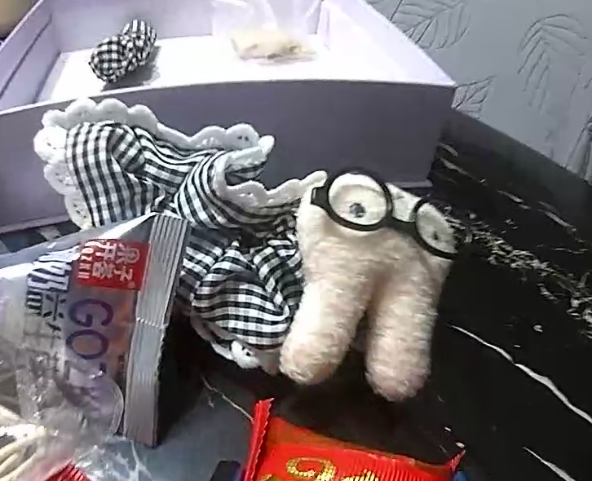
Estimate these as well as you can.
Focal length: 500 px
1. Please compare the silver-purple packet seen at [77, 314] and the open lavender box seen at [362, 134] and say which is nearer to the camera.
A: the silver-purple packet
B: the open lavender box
A
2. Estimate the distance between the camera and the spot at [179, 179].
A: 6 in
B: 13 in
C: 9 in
A
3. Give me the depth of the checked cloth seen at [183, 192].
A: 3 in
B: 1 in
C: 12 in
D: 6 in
D
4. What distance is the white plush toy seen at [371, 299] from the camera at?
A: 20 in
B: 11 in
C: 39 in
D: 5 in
D
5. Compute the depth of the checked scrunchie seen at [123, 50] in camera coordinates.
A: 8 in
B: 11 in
B
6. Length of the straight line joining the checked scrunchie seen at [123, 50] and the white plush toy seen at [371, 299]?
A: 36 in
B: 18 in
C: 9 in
C
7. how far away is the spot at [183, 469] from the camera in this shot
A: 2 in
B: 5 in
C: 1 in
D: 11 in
B
